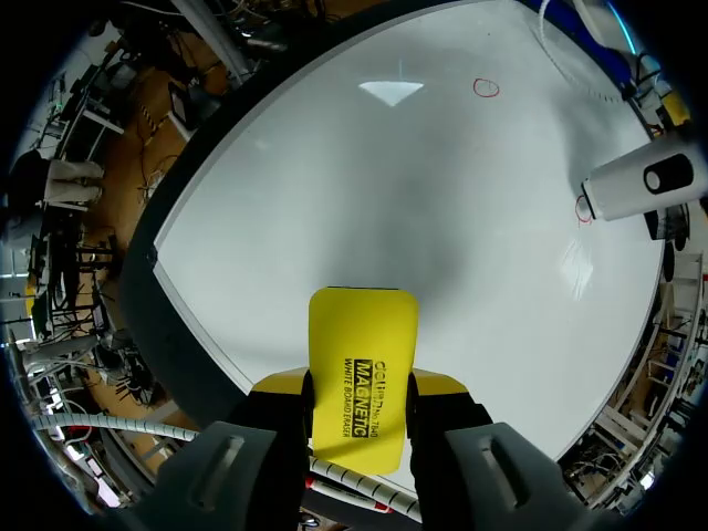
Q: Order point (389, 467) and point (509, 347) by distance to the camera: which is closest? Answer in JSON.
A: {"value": "point (389, 467)"}
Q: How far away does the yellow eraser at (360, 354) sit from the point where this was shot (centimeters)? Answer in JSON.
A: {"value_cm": 9.3}
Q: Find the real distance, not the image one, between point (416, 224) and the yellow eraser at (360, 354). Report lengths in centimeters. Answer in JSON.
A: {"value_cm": 10.9}
